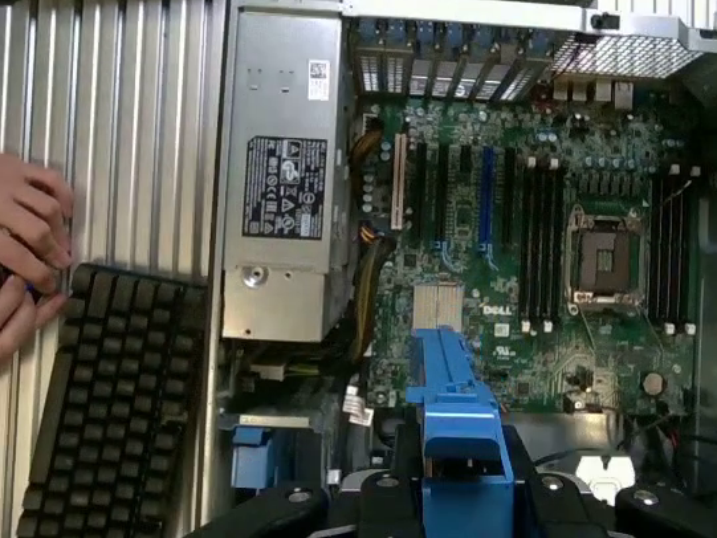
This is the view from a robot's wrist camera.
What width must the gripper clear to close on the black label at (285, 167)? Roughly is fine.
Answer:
The width across the black label at (285, 167) works out to 5 cm.
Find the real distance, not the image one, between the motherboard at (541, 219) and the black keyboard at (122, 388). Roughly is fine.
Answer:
The vector from the motherboard at (541, 219) to the black keyboard at (122, 388) has a length of 41 cm.
